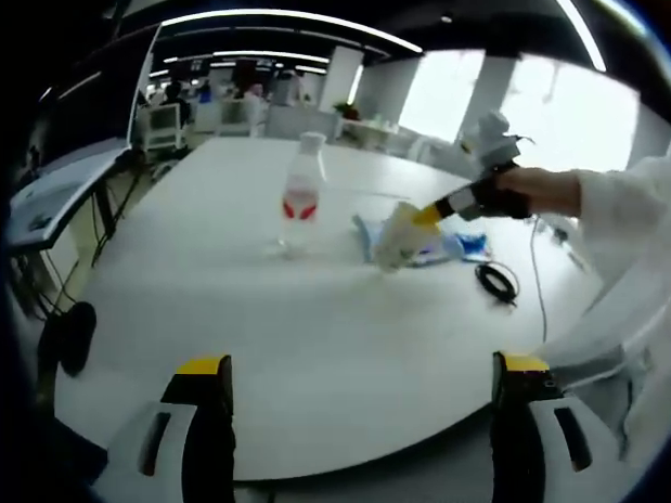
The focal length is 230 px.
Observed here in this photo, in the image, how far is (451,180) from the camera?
3.799ft

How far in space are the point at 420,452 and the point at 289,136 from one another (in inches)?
59.90

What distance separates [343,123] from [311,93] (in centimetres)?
249.8

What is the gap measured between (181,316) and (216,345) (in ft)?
0.20

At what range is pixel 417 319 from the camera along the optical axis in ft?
0.96

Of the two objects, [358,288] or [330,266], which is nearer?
[358,288]

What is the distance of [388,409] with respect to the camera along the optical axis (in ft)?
0.61

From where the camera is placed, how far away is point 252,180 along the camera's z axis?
1.808 feet

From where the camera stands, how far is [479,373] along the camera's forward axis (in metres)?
0.23

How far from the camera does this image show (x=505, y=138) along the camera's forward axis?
203 mm

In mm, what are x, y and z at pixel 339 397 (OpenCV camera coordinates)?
(2, 141, 192)

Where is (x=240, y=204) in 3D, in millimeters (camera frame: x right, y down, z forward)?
(-199, -98, 443)

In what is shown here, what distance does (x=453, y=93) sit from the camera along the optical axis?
258.4cm

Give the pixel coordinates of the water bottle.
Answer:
[301,194]

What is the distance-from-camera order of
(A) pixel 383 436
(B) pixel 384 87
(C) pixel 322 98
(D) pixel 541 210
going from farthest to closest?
(C) pixel 322 98, (B) pixel 384 87, (D) pixel 541 210, (A) pixel 383 436

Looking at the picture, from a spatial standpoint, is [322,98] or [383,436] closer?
[383,436]

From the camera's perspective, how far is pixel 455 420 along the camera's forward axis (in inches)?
6.92

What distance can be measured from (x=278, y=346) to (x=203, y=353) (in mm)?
84
